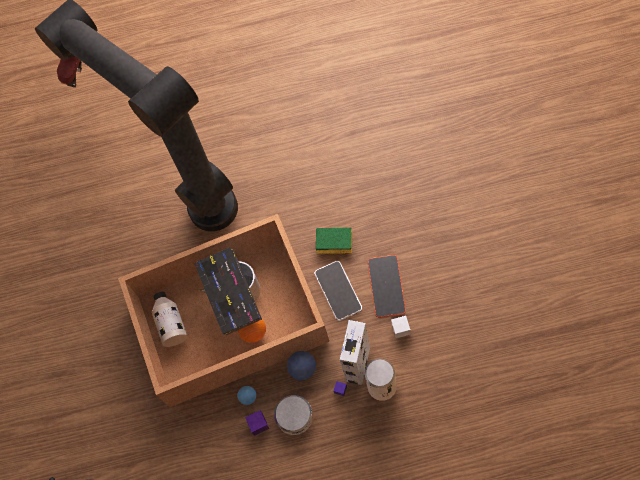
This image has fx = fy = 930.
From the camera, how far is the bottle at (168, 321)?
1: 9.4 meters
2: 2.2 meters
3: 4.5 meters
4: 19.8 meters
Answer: 2: 2.2 meters
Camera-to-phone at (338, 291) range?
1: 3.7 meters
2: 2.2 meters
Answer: 2: 2.2 meters
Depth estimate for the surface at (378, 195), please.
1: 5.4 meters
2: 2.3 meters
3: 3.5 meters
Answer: 2: 2.3 meters
